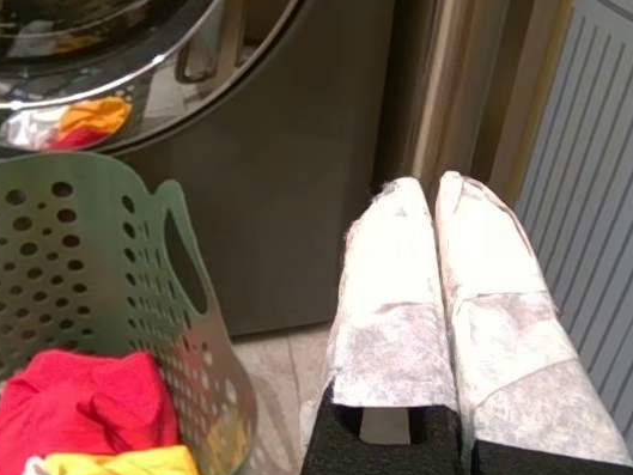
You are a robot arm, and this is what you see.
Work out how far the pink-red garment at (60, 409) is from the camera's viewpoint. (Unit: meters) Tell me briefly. From the lens, the pink-red garment at (60, 409) is about 0.683 meters away.
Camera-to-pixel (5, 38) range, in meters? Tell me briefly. From the lens, pixel (5, 38) is about 0.651 meters away.
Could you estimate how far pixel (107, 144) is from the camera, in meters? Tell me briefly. Pixel (107, 144) sits 0.714 meters from the camera.
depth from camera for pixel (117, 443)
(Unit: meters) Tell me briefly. Relative to the camera, pixel (117, 443) sits at a depth of 0.699 meters.
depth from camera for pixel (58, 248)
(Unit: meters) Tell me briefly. In this image, the depth of pixel (58, 248) is roughly 0.763 meters.
